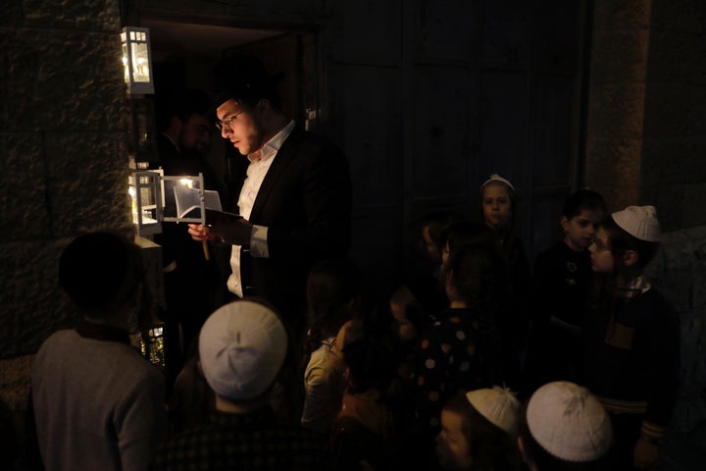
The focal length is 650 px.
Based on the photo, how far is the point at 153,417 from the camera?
5.64 feet

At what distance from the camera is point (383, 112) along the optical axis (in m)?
3.69

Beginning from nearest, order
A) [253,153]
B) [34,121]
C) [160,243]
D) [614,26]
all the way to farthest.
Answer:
[34,121] < [253,153] < [160,243] < [614,26]

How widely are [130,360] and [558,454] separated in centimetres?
116

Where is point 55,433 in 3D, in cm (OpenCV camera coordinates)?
(-82, 55, 179)

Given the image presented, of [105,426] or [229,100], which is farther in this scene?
[229,100]

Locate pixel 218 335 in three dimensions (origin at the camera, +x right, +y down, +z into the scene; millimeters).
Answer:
(-332, 245, 1594)

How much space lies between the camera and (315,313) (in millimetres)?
2596

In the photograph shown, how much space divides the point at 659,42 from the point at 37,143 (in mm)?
3897

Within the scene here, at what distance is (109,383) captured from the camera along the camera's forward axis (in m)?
1.69

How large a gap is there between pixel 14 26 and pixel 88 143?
0.49 m

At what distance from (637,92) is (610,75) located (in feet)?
0.77

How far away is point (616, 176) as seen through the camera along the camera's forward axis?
4.55 m

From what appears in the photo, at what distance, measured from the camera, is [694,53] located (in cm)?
458

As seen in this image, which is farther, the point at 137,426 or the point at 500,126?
the point at 500,126

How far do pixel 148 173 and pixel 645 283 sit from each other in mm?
2083

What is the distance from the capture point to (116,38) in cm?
261

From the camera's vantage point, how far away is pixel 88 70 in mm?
2555

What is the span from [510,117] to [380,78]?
41.4 inches

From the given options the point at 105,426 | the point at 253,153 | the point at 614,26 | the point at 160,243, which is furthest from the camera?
the point at 614,26

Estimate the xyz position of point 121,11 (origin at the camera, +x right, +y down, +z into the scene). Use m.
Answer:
(-1.01, -0.98, 2.82)

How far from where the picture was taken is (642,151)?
441 cm
